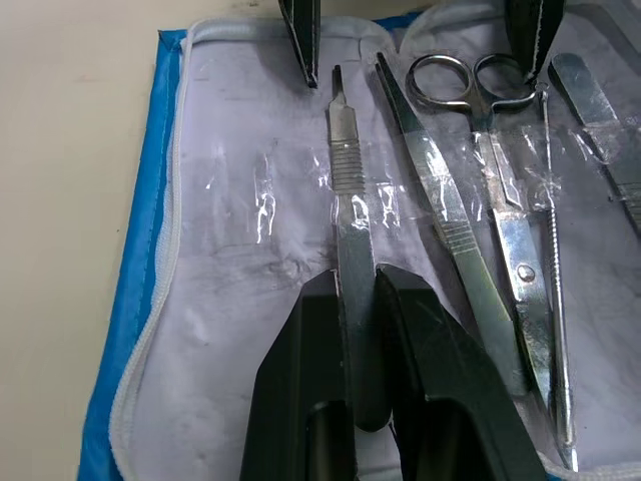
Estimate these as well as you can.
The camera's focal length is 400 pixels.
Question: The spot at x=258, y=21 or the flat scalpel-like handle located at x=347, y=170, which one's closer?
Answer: the flat scalpel-like handle located at x=347, y=170

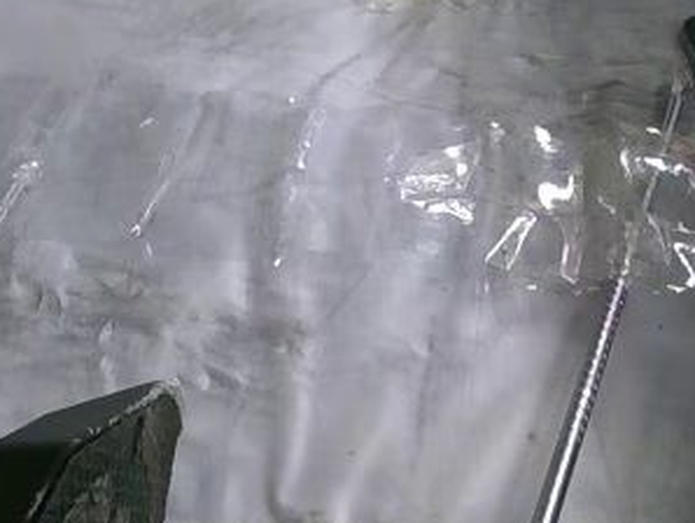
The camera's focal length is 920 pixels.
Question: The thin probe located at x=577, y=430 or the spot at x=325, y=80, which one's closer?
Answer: the thin probe located at x=577, y=430

